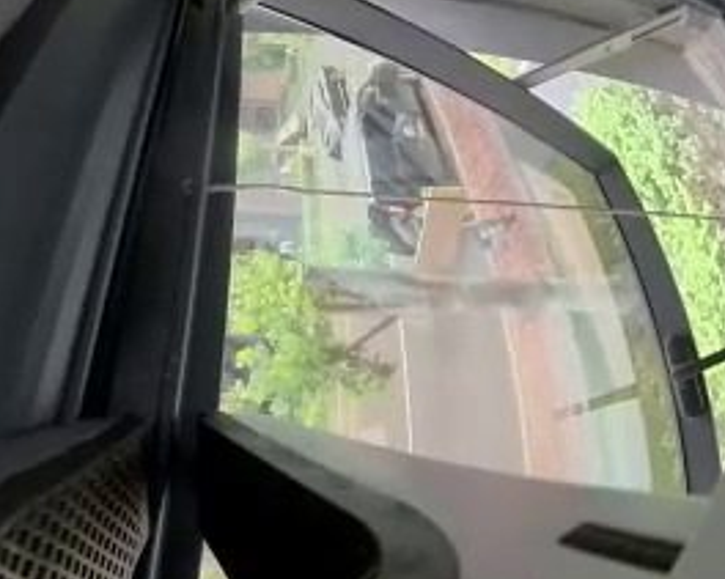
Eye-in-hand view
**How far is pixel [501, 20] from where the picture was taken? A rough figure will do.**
52 cm

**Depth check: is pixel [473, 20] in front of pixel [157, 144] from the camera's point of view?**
no

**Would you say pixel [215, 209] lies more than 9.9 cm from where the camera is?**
yes

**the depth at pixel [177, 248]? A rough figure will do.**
12 cm

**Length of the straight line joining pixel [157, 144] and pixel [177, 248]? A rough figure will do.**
4 cm

